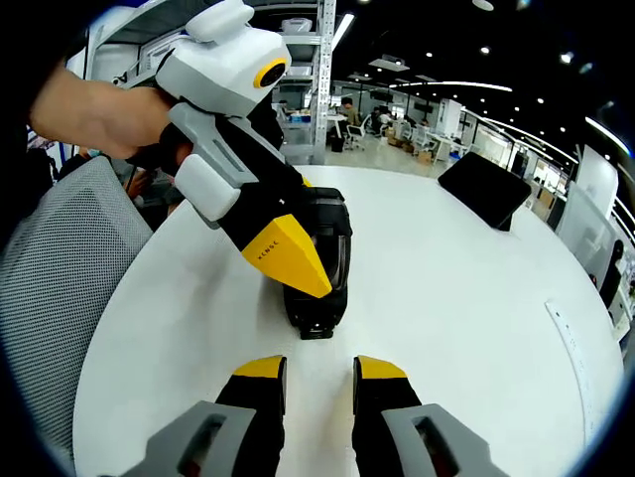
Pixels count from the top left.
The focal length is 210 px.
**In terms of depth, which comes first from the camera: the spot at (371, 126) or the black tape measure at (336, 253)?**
the black tape measure at (336, 253)

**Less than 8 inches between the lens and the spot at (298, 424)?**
yep

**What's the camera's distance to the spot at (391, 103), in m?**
about 4.555 meters

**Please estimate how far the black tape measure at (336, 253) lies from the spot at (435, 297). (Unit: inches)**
about 4.8 inches

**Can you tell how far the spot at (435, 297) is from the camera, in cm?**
about 18.5 centimeters

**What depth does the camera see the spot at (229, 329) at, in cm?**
about 15.1 centimeters

